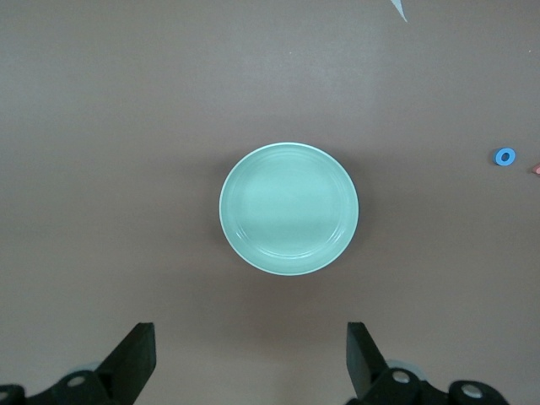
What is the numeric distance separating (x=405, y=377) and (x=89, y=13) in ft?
1.762

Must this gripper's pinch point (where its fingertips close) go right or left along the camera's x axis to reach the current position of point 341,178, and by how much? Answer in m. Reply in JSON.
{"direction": "right", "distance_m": 0.106}

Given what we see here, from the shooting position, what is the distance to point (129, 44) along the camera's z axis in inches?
17.31

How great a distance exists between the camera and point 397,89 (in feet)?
1.419

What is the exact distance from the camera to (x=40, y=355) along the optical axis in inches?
23.44

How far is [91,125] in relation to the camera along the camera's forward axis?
0.473 m

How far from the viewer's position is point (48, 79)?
0.460m

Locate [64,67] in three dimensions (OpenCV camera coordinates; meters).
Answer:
(-0.292, -0.194, 0.454)

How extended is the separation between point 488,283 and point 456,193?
157mm

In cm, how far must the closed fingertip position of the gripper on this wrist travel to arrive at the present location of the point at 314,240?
33.6

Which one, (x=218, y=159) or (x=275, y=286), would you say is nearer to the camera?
(x=218, y=159)

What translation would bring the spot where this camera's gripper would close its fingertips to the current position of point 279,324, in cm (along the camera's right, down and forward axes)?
(2.2, 13.4, 37.8)

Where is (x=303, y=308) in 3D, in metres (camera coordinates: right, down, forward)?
(0.050, 0.166, 0.532)

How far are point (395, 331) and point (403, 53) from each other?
418 millimetres

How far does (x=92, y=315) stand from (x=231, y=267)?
10.56 inches

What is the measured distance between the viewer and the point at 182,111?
459mm

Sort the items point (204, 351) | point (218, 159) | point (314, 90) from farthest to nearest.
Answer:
point (204, 351) → point (218, 159) → point (314, 90)

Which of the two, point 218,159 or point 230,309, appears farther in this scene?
point 230,309

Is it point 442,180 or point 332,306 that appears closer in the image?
point 442,180

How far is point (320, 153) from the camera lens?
1.454 feet

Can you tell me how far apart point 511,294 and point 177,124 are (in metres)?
0.564

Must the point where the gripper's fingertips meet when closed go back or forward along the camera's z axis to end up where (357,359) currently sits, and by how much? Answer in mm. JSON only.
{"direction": "back", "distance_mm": 33}

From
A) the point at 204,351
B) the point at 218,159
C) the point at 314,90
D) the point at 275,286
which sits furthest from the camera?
the point at 204,351

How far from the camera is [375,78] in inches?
16.97

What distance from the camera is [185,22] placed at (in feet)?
1.404

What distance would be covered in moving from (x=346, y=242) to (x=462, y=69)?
0.274 meters

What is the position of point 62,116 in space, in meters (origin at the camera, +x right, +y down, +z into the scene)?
(-0.307, -0.132, 0.472)
